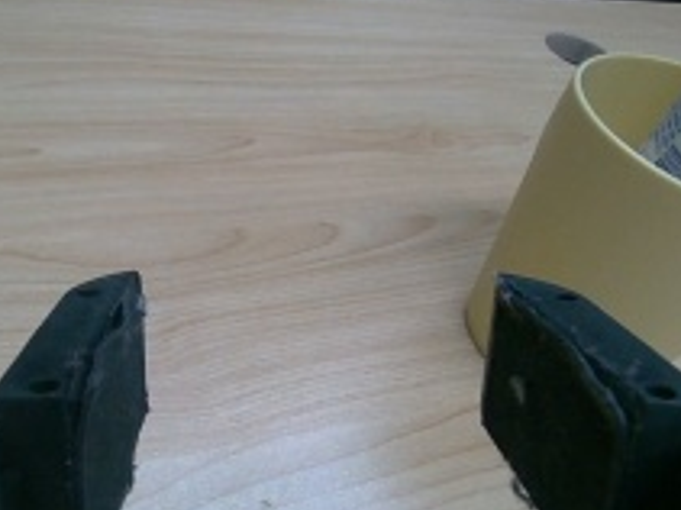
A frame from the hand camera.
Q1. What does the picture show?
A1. Two dark gripper fingers are held apart over a light wood-grain surface, with a yellow cup-like container on the right that has something printed inside it.

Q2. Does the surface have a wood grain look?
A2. Yes, light wood grain.

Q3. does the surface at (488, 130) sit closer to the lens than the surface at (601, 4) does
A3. Yes

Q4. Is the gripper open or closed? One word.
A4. Open

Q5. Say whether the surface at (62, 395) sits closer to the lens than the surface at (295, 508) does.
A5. Yes

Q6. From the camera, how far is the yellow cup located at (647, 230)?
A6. It's 20.7cm away.

